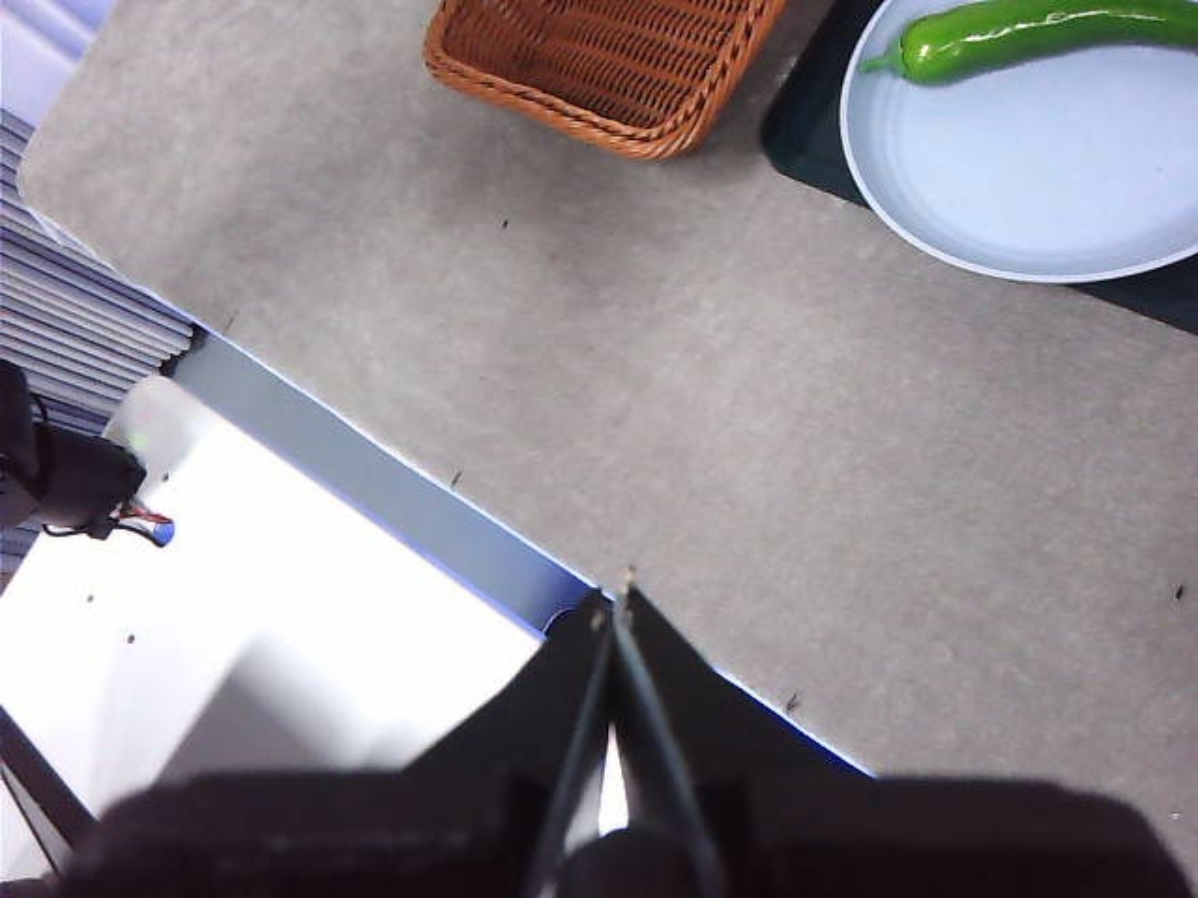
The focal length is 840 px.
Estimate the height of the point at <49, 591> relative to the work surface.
It's 0.0 inches up.
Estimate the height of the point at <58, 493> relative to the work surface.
Its height is 1.9 inches.
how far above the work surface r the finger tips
The drop is 11.0 inches.
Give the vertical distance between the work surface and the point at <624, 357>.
Its height is 0.0 inches.
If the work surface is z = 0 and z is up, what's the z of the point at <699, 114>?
It's 2.4 inches up.
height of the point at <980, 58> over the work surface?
Its height is 1.0 inches.
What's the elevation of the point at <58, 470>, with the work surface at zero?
Its height is 2.0 inches.
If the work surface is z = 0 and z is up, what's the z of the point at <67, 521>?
It's 1.3 inches up.
